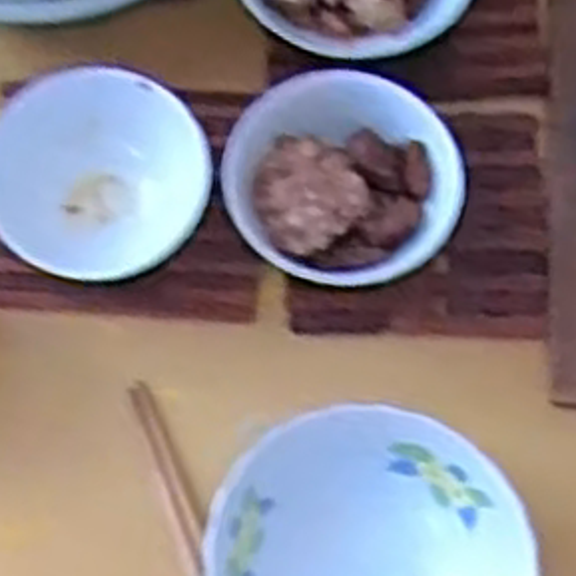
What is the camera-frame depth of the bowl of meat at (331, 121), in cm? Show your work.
Edges: (220, 182), (467, 182)
Physical size across the view: about 12.6 cm
Size in the image = 467 - 220 = 247 px
Focal length: about 1340 px
Depth = focal length * physical size / size in the image = 1340 * 12.6 / 247 = 68.4 cm
